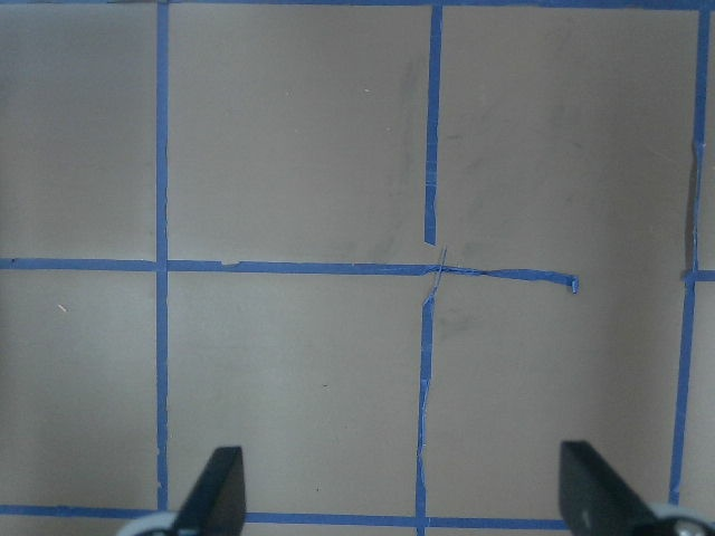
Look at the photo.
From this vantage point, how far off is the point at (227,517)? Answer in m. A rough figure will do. about 0.13 m
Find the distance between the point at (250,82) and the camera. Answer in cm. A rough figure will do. about 46 cm
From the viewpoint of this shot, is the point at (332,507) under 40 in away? yep
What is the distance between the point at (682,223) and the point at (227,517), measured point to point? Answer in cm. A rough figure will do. about 48 cm
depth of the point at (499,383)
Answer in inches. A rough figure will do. about 19 in
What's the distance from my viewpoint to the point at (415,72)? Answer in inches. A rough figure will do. about 18 in
